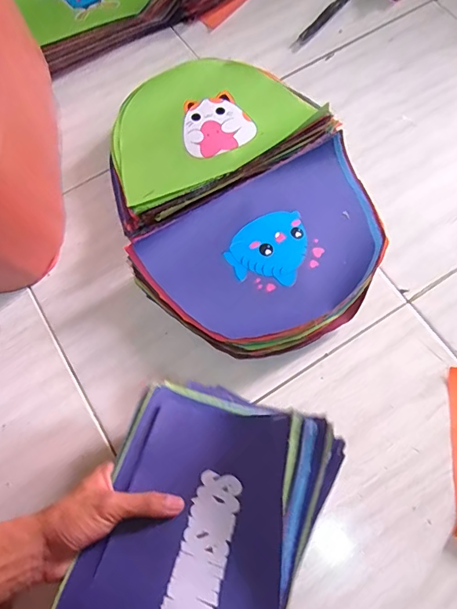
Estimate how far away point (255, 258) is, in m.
0.533
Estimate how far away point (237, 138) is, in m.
0.604
